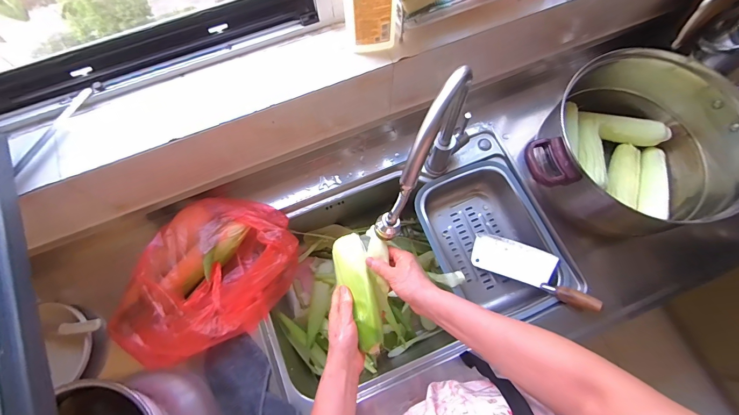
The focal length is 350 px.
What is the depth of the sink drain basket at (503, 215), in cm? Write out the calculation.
Edge pixels: (454, 171), (524, 320)
Real size: about 37.7 cm
Apparent size = sqrt((524 - 454)^2 + (320 - 171)^2) = 165 px
Depth = focal length * real size / apparent size = 350 * 37.7 / 165 = 80.0 cm
